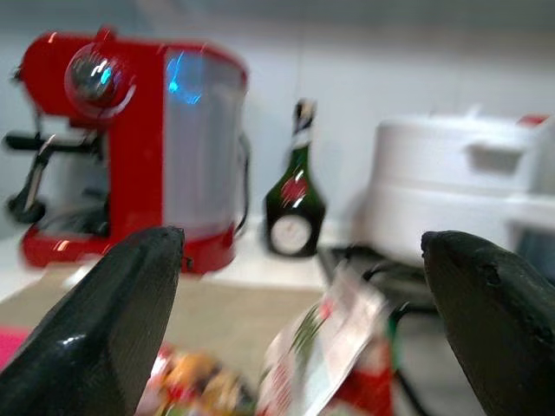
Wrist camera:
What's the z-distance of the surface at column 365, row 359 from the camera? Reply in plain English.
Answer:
Maybe 14.8 centimetres.
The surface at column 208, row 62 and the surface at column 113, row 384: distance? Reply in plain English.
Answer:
About 40.4 centimetres.
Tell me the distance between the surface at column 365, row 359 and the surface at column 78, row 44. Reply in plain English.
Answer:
Looks like 42.1 centimetres.
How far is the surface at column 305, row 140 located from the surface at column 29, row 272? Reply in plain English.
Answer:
They're about 40.5 centimetres apart.
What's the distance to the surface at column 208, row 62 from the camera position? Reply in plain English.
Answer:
About 41.0 centimetres.
